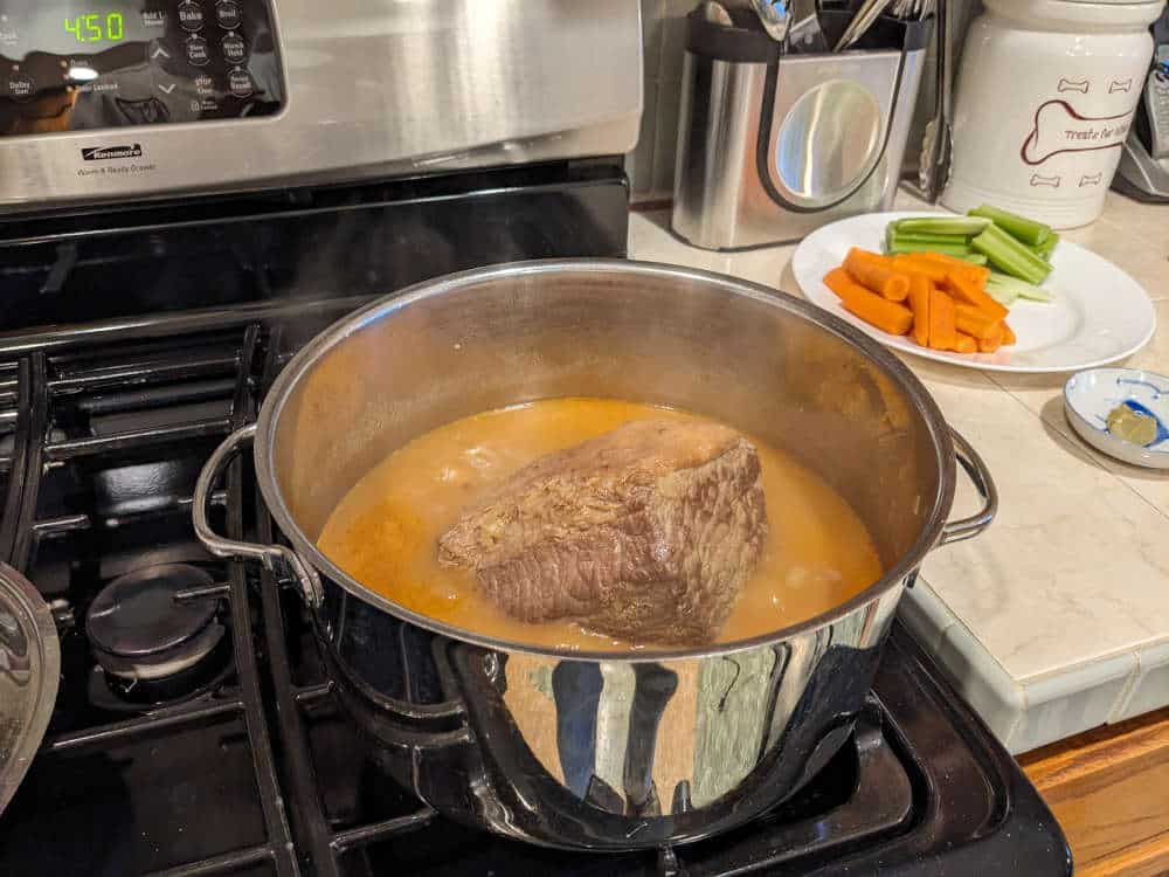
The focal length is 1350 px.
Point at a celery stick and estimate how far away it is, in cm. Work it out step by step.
Position in the image: (1015, 225)
Opposite edges: (974, 208), (1046, 237)
Size in pixels = √((1046 − 974)² + (237 − 208)²) = 78 px
True size ≈ 5.8 cm
Distance from the camera = focal length × true size ÷ size in pixels = 1350 × 5.8 ÷ 78 = 100.4 cm
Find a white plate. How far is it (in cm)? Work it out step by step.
Position in the image: (1037, 327)
Opposite edges: (791, 261), (1153, 331)
Size in pixels = √((1153 − 791)² + (331 − 261)²) = 369 px
True size ≈ 25.8 cm
Distance from the camera = focal length × true size ÷ size in pixels = 1350 × 25.8 ÷ 369 = 94.4 cm
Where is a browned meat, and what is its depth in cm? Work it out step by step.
Position in the image: (623, 532)
Opposite edges: (441, 560), (763, 509)
Size in pixels = √((763 − 441)² + (560 − 509)²) = 326 px
True size ≈ 17.3 cm
Distance from the camera = focal length × true size ÷ size in pixels = 1350 × 17.3 ÷ 326 = 71.6 cm
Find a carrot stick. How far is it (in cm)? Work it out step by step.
Position in the image: (869, 304)
Opposite edges: (824, 276), (908, 330)
Size in pixels = √((908 − 824)² + (330 − 276)²) = 100 px
True size ≈ 6.8 cm
Distance from the camera = focal length × true size ÷ size in pixels = 1350 × 6.8 ÷ 100 = 91.8 cm
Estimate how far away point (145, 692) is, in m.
0.666
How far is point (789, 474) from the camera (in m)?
0.823
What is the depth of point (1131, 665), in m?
0.690
